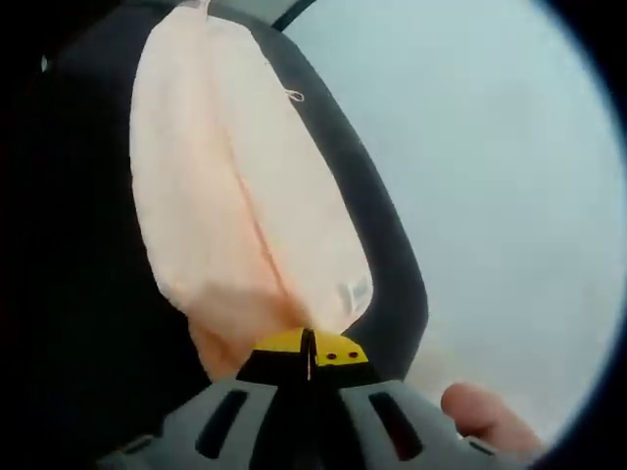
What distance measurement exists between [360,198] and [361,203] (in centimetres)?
1.1

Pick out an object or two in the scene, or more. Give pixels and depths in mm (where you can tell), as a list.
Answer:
- bench [384,235]: 359 mm
- towel [235,186]
- small sewn label [353,292]

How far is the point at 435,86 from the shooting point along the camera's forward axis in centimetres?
35.8

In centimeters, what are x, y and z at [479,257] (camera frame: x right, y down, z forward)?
(39.1, 5.3, 36.7)

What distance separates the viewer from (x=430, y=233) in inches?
17.61

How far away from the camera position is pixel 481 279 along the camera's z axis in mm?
365

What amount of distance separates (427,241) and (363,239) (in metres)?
0.261

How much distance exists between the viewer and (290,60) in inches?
16.71

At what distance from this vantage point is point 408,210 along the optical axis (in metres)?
0.478

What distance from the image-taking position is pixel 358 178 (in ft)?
1.211

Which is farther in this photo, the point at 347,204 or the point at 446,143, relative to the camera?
the point at 446,143

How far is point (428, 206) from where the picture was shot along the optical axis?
44.3 centimetres

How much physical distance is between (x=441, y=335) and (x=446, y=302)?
102mm

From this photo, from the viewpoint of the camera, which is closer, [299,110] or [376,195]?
[299,110]

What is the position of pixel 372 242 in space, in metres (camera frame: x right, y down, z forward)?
(0.094, 0.012, 0.314)

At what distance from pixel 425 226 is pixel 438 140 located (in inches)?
8.56

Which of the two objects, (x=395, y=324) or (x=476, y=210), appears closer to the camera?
(x=395, y=324)

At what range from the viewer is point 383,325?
0.253m
